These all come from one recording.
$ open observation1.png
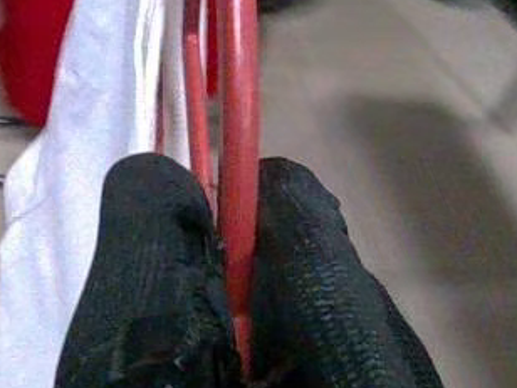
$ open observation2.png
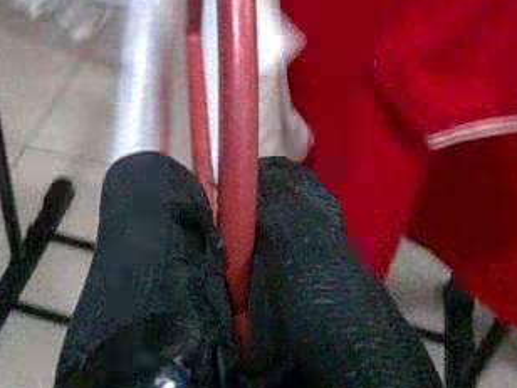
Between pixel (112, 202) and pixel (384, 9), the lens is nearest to pixel (112, 202).
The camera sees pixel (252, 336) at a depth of 7 cm.
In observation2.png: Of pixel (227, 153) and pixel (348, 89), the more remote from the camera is pixel (348, 89).
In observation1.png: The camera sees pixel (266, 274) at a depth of 7 cm.
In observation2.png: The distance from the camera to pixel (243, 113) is 8 cm.
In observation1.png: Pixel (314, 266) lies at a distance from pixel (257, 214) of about 1 cm.
